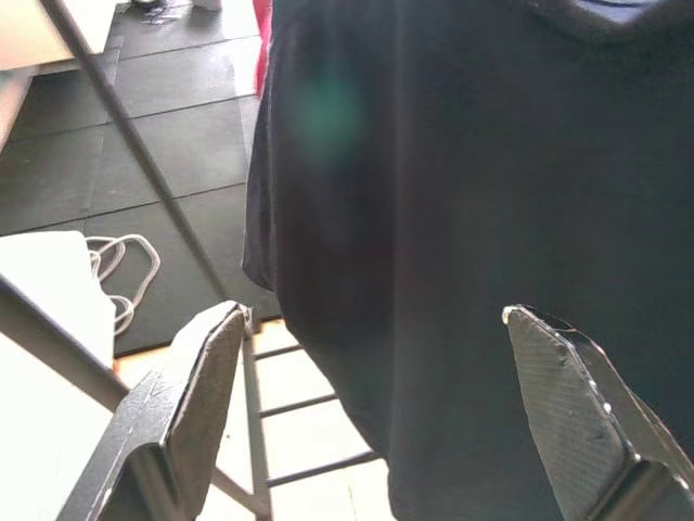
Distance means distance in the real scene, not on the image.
Can you estimate how far the point at (575, 369) is from the point at (277, 284)?
Answer: Around 0.258 meters
Depth of the point at (142, 440) from the viewer?
Answer: Around 0.065 meters
The point at (277, 284): less than 0.7 meters from camera? Write 1 for yes and 0 for no.
Answer: 1
Checking: how far is the point at (37, 446) from my camera right now?
Answer: Around 0.467 meters
